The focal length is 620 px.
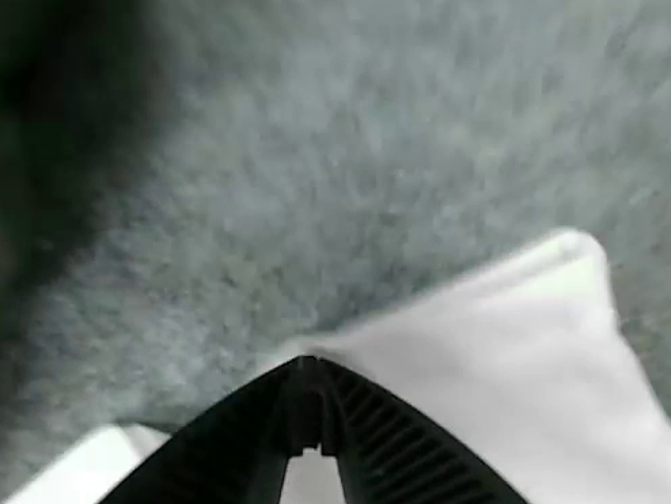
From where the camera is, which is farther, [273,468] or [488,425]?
[488,425]

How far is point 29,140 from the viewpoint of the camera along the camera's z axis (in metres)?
0.111

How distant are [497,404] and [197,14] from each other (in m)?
0.091

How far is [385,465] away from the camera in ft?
0.306

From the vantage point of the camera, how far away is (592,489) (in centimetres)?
13.0

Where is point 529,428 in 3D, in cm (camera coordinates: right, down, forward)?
(4.0, 3.6, 12.6)

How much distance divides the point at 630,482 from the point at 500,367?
0.040m

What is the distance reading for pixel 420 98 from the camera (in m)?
0.101

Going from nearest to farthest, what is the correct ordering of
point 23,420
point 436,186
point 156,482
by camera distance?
point 156,482, point 436,186, point 23,420

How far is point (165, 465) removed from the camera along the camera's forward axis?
91 mm

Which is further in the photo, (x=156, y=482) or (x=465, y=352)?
(x=465, y=352)

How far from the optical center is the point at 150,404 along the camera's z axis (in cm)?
13.9

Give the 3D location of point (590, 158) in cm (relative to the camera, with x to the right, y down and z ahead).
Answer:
(4.3, -1.6, 10.3)

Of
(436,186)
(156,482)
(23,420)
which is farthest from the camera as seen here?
(23,420)

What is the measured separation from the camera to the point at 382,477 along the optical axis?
0.300 feet

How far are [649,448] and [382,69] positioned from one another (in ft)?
0.310

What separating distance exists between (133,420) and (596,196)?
0.109 m

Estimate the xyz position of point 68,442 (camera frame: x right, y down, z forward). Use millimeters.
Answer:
(-62, 44, 147)

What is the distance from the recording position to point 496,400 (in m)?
0.124

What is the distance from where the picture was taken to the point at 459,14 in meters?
0.094

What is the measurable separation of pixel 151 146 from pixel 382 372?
0.203ft
